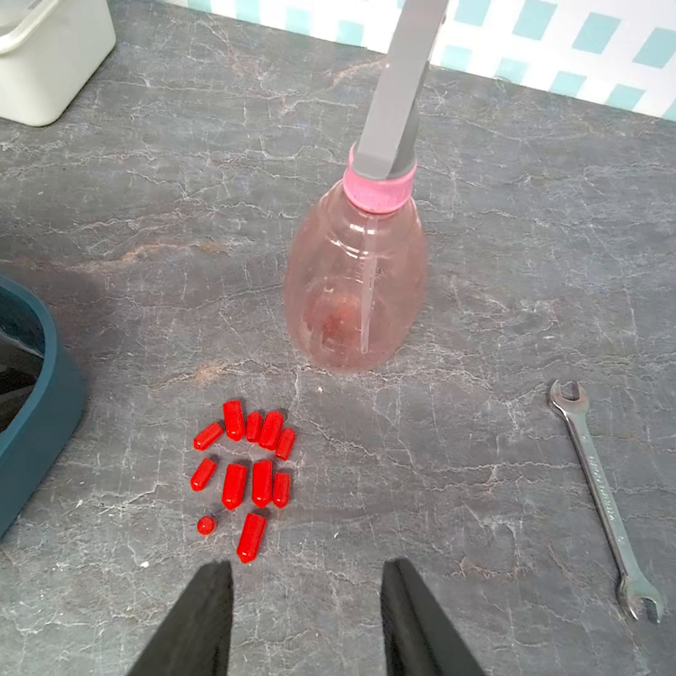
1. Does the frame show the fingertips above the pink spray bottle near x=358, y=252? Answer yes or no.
no
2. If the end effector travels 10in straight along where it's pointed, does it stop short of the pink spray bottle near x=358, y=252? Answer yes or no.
no
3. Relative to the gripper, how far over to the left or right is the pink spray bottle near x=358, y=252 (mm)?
right: 23mm
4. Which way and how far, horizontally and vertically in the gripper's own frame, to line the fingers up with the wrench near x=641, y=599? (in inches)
right: 7.6in, down: 5.3in
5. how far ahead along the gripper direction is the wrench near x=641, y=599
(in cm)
approx. 9.4cm
